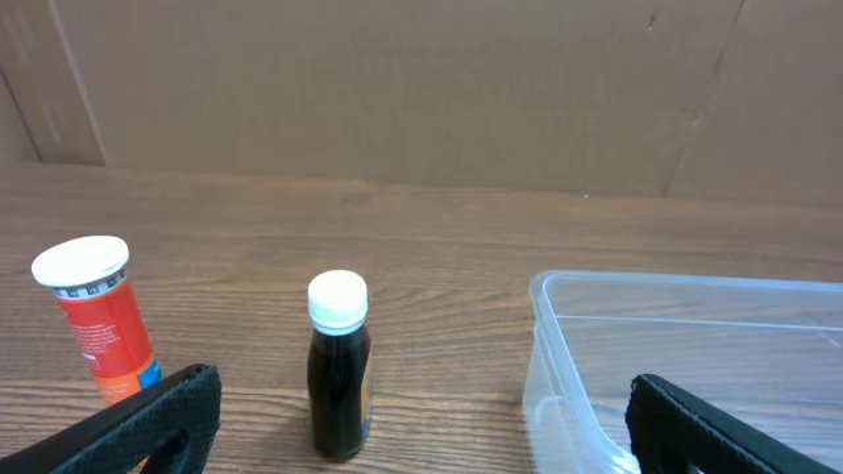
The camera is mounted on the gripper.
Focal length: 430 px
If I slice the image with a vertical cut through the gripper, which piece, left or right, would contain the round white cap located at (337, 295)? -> left
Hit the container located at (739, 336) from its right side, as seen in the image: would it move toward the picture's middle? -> yes
